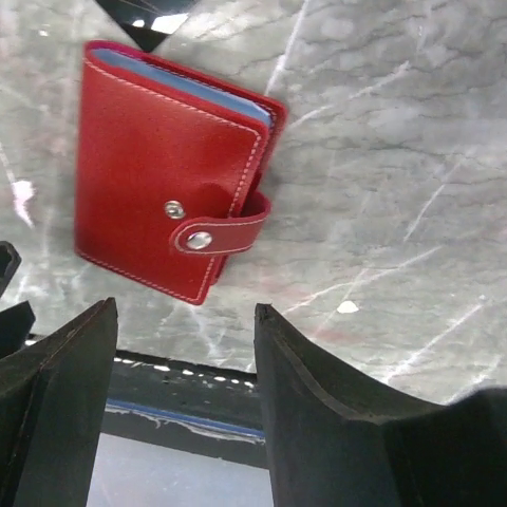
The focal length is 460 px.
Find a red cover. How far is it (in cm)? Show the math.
Location: (168, 147)
Edges: (78, 145), (268, 214)
Apparent size = sqrt((268 - 78)^2 + (214 - 145)^2) = 202 px
True size ≈ 8.1 cm
Depth = focal length * true size / apparent size = 460 * 8.1 / 202 = 18.4 cm
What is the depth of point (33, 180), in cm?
23.0
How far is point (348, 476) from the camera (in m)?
0.056
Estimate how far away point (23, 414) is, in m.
0.073
